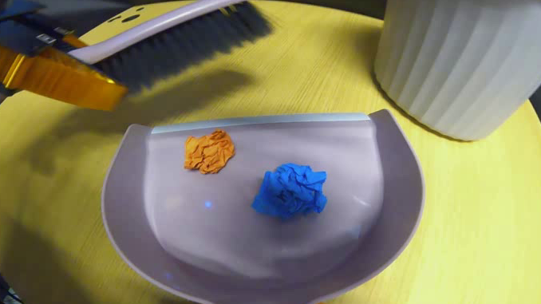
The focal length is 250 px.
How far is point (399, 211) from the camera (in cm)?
14.2
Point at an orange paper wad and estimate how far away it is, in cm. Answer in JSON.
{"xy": [209, 151], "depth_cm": 19.1}
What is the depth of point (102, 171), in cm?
21.8
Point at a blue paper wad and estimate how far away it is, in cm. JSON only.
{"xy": [290, 191], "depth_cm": 16.9}
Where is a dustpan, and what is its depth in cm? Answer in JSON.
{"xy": [214, 239], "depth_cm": 17.2}
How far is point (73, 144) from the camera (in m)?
0.240
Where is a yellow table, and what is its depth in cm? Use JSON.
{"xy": [464, 277], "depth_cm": 13.8}
